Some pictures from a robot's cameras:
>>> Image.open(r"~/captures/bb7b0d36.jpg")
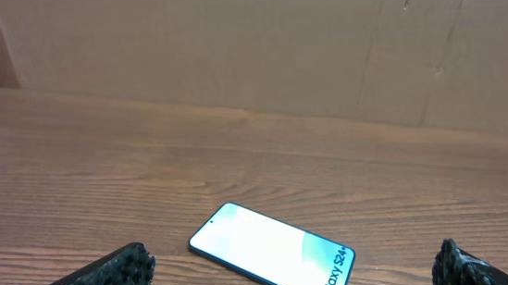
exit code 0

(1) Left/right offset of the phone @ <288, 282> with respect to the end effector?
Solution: left by 0.7 centimeters
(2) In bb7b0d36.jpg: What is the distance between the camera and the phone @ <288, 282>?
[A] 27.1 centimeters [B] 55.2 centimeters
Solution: A
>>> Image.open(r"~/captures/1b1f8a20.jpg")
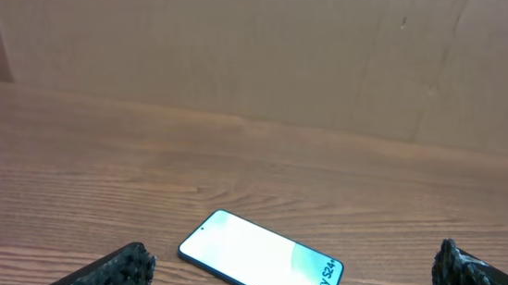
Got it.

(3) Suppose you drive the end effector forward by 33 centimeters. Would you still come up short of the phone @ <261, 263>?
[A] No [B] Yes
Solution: A
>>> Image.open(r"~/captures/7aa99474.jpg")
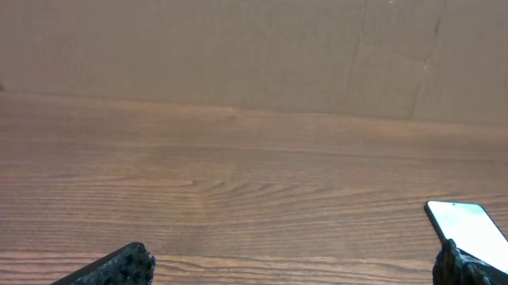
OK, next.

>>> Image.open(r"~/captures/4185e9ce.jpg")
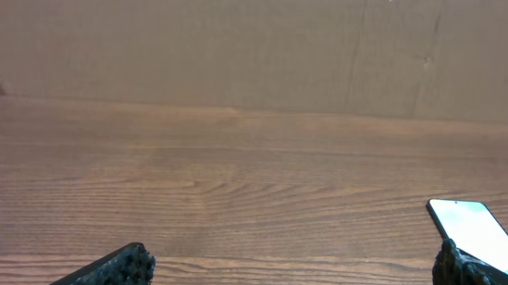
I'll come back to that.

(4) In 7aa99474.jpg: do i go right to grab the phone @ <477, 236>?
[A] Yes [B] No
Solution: A
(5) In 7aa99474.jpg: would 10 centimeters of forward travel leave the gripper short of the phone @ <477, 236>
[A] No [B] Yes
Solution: B
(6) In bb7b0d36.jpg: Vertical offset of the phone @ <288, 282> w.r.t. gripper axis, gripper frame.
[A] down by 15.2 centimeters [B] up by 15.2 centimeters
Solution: A
